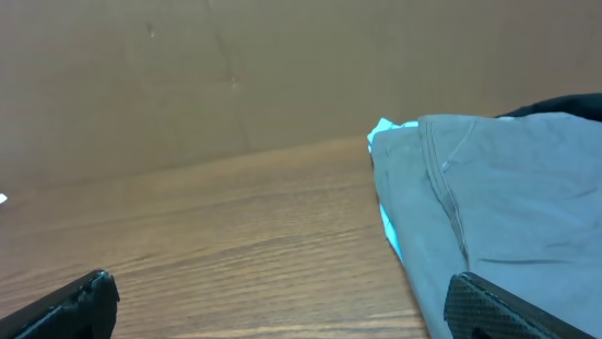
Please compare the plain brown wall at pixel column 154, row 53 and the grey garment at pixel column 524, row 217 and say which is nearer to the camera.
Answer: grey garment
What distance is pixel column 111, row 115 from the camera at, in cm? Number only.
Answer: 59.9
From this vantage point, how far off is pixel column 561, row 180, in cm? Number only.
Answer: 35.3
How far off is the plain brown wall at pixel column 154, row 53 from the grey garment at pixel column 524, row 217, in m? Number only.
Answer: 0.535
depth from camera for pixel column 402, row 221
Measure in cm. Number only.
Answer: 33.6
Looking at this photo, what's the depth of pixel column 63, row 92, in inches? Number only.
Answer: 22.6
